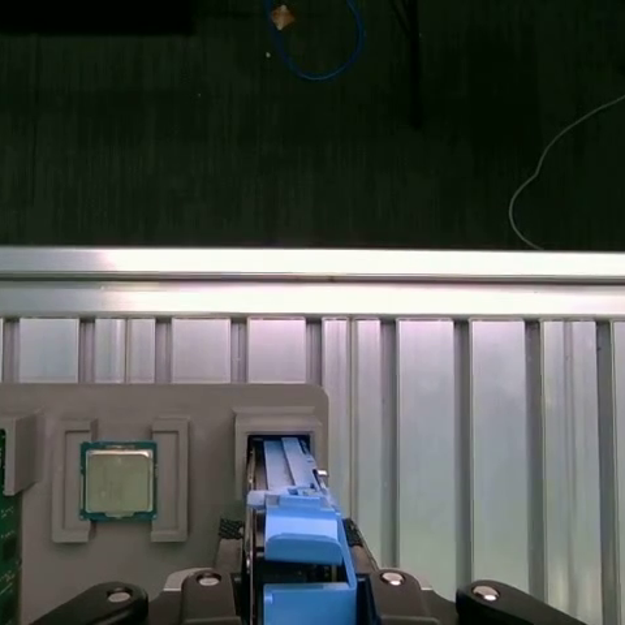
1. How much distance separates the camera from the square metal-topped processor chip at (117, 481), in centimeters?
Around 24.4cm.
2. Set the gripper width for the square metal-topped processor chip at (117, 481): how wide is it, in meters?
Around 0.035m.
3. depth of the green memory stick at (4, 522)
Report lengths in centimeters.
Around 24.0cm.
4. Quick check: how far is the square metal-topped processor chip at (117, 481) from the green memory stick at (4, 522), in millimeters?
Around 56mm.
